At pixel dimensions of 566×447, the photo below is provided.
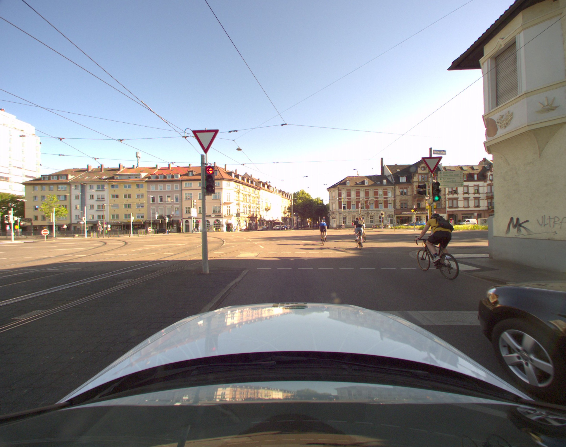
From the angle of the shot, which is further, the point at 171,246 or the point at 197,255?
the point at 171,246

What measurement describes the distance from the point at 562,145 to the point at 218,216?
58.5 m

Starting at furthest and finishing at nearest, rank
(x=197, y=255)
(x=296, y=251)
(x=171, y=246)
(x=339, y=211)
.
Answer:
1. (x=339, y=211)
2. (x=171, y=246)
3. (x=296, y=251)
4. (x=197, y=255)

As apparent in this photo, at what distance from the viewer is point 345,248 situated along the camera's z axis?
12.2m

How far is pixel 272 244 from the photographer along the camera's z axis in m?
14.4

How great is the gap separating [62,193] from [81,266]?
75252 mm

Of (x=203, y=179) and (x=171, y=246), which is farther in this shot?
(x=171, y=246)

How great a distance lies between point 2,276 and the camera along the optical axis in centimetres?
647

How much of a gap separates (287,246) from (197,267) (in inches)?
274

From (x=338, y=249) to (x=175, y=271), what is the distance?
319 inches

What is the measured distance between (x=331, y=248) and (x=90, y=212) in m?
73.5

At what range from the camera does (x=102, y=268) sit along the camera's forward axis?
7.32 meters

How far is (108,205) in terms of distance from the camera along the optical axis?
58458 millimetres

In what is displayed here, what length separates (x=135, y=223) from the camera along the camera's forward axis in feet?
187

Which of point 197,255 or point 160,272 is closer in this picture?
point 160,272

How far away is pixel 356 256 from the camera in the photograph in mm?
9413

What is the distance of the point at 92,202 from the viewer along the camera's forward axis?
5863 centimetres

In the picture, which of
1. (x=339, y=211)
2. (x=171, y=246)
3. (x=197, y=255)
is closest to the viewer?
(x=197, y=255)

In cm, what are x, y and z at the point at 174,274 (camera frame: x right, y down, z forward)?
(-331, 151, 624)

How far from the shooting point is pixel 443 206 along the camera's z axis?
187 ft

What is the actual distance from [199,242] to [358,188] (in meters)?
49.4

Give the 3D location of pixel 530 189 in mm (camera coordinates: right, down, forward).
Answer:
(7362, -963, 6414)

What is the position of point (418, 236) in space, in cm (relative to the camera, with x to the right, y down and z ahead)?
(407, 44, 657)
